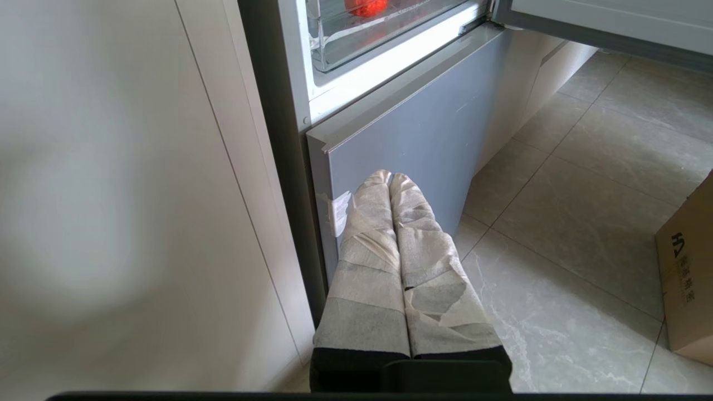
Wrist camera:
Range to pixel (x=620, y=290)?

126.5 centimetres

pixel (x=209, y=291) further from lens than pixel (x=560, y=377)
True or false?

False

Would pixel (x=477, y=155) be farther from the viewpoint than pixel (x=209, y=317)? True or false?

True

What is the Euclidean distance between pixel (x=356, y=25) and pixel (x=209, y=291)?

50.6 centimetres

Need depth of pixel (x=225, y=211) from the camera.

53.8 centimetres

